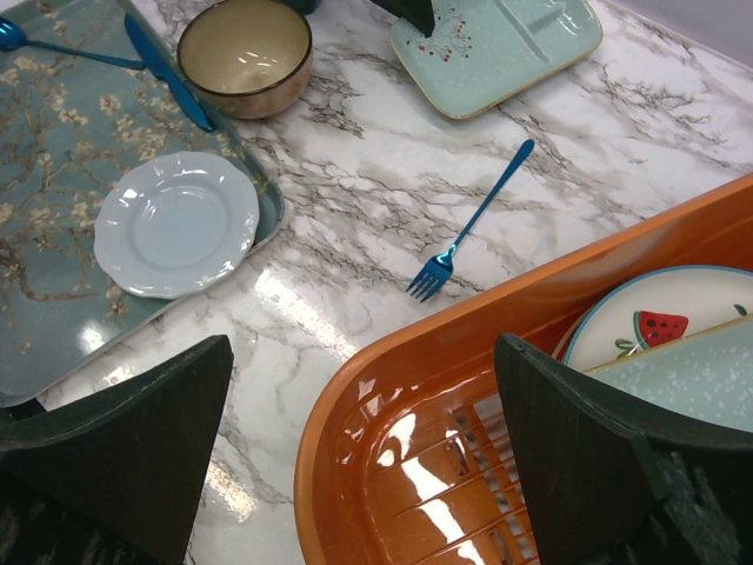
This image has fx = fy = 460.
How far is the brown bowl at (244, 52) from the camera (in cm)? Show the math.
True span ≈ 13.0 cm
Edges: (178, 59), (312, 59)
Span in the image = 312 - 178 = 134 px
Distance from the camera = focal length * true span / span in the image = 460 * 13.0 / 134 = 44.6 cm
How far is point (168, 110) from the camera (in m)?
0.487
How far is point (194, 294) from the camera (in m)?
0.415
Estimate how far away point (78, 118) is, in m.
0.486
